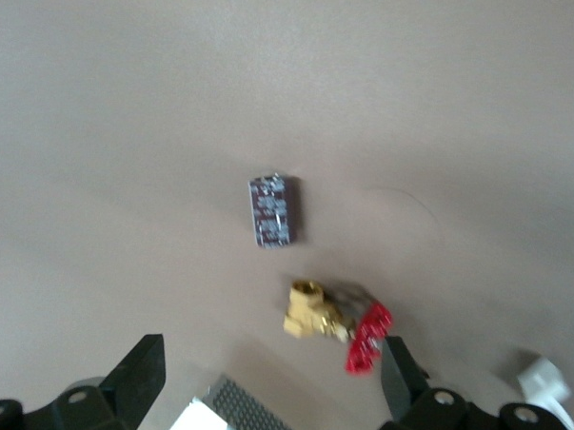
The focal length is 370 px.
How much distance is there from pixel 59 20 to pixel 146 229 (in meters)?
0.176

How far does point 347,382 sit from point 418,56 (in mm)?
242

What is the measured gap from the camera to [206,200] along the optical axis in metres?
0.289

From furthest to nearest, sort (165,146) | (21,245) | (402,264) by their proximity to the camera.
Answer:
(21,245) > (165,146) > (402,264)

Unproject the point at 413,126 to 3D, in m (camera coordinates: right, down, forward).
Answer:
(0.080, -0.057, 0.232)

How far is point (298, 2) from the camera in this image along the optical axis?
23.5cm

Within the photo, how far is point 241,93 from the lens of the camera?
261 mm

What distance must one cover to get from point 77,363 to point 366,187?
0.343 meters

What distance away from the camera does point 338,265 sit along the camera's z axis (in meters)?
0.269

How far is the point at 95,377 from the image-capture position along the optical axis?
1.230 feet

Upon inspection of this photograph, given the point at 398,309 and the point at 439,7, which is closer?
the point at 439,7

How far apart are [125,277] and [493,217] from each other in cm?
30.0

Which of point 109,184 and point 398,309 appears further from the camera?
point 109,184

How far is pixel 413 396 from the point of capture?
0.112 m

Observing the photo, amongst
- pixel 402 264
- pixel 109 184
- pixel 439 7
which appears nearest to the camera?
pixel 439 7

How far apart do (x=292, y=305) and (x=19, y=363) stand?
340 millimetres

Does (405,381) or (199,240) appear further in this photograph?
(199,240)

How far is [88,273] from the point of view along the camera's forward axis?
0.345 metres

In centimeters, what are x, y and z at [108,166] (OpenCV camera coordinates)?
(-14.8, -4.1, 30.9)

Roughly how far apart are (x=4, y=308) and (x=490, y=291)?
1.508 ft

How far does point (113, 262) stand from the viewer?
33.2cm

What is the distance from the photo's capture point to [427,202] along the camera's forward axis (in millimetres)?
240

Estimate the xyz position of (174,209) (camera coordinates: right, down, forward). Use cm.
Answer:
(-9.1, -0.4, 30.0)
